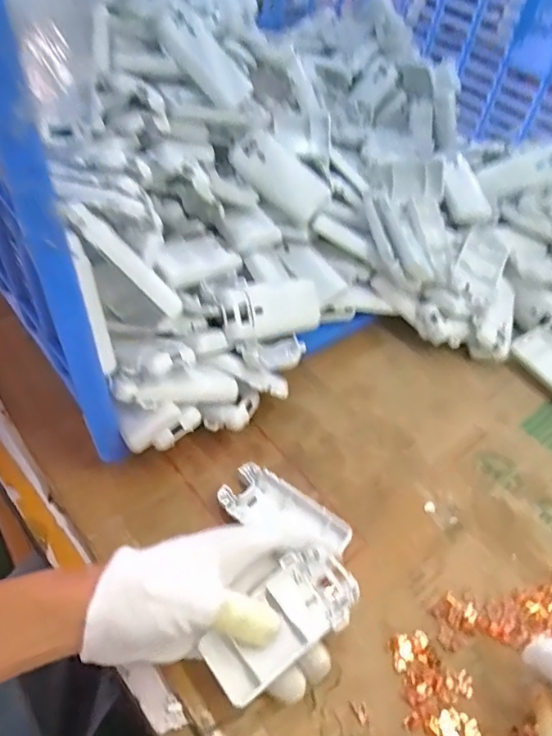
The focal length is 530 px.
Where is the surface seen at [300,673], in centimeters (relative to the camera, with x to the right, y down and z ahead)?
(1.4, 17.4, 30.2)

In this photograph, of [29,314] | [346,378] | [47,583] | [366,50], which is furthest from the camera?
[366,50]

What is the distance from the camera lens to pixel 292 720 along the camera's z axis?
0.308 metres

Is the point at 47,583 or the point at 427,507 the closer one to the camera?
the point at 47,583

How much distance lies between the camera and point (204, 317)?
406 millimetres

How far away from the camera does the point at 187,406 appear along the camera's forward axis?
15.19 inches

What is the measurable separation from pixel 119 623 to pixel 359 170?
0.486 meters

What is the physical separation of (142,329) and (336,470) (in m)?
0.186

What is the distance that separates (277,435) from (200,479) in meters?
0.073

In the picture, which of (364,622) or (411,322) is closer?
(364,622)

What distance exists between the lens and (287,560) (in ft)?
1.110

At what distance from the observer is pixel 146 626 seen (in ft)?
0.925

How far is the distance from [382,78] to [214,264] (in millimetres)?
454

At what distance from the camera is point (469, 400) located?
479 mm

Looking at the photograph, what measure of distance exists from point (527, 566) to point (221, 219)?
0.359 m

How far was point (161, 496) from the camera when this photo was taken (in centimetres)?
39.5

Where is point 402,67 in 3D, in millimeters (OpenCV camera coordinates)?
(166, -393, 693)

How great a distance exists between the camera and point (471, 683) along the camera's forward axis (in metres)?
0.322

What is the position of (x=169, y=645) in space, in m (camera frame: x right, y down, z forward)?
(-0.059, 0.154, 0.293)

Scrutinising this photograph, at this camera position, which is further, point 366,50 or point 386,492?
point 366,50

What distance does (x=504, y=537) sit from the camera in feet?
1.283

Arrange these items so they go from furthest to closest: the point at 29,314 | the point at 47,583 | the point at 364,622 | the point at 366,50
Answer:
the point at 366,50 > the point at 29,314 > the point at 364,622 > the point at 47,583

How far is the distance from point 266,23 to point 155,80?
339 mm
